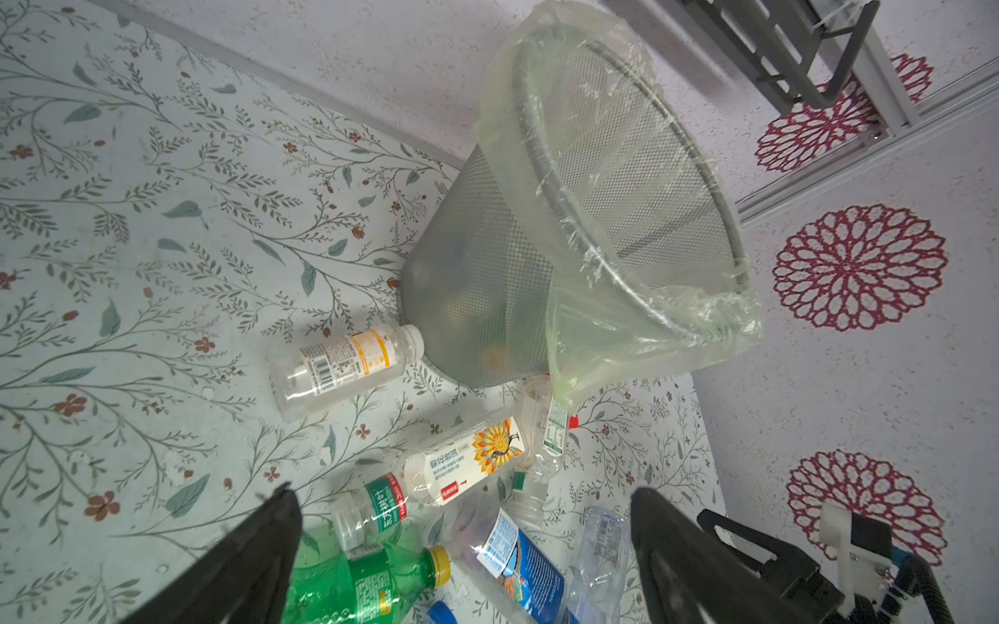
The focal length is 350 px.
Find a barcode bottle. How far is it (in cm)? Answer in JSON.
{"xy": [324, 373], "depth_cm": 31.3}
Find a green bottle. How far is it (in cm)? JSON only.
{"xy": [369, 583], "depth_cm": 27.6}
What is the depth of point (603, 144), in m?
0.381
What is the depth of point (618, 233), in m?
0.418
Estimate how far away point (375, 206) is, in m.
0.474
